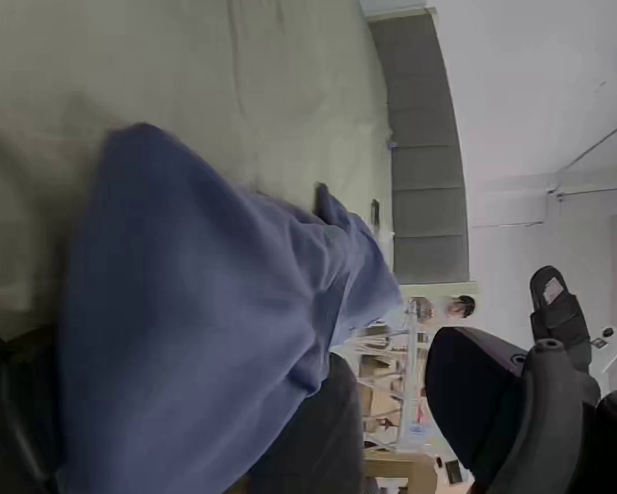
Okay, the spot at <346, 88> versus the spot at <457, 164>: which one's closer to the camera? Answer: The spot at <346, 88>.
Along the viewing direction, how far away is the spot at <423, 111> (centimeters)? Answer: 109.4 centimetres.
The spot at <472, 11> or the spot at <507, 217>: which one is farther away from the camera? Answer: The spot at <507, 217>.
What's the camera depth reading for the spot at <33, 132> (centimeters)? Answer: 6.1 centimetres.
What's the camera depth reading for the spot at <371, 81> (centimeters)? Answer: 85.9 centimetres.
need distance the spot at <507, 217> to the spot at <472, 11>
Use centimeters. Answer: 485.2 centimetres.
